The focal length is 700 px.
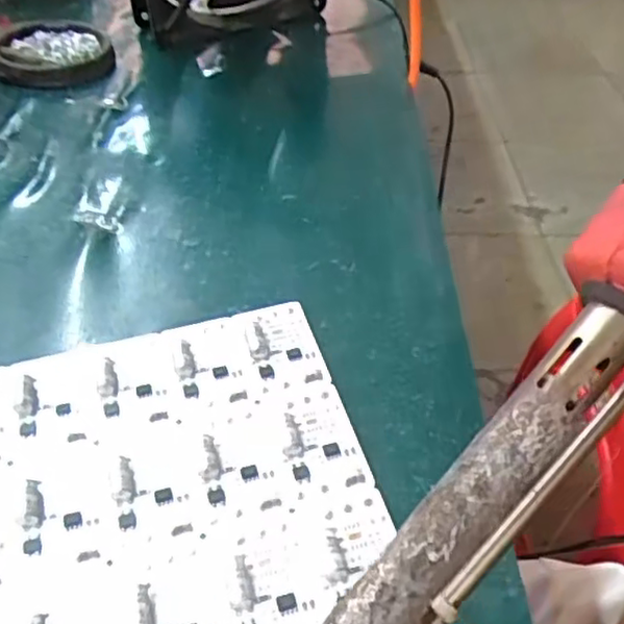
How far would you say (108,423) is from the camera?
220mm

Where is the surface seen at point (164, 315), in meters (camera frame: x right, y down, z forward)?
(-0.055, 0.001, 0.261)

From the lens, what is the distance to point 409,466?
21.4cm

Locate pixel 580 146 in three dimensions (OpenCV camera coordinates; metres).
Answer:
(0.640, -0.394, 1.669)

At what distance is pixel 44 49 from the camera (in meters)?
0.420

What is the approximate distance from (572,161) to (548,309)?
0.519m

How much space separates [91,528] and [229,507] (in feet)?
0.128

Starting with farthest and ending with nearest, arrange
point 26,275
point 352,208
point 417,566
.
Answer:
point 352,208, point 26,275, point 417,566

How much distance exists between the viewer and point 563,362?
0.447 ft

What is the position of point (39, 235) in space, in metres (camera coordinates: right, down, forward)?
(-0.116, -0.032, 0.295)

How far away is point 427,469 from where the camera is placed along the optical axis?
0.214m

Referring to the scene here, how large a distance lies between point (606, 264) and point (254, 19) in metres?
0.380

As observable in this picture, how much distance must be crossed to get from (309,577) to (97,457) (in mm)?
75

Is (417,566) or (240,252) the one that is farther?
(240,252)

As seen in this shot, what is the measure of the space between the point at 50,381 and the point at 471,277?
1.250 meters

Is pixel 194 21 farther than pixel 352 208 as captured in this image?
Yes

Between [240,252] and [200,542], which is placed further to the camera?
[240,252]

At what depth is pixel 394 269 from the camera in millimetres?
281

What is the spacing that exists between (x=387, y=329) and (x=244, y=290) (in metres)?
0.058

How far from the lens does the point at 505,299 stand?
4.370 feet

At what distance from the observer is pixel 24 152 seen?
0.343 meters

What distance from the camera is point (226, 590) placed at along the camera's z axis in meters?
0.182

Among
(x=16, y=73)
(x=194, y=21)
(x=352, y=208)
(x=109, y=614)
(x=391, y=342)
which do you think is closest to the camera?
(x=109, y=614)
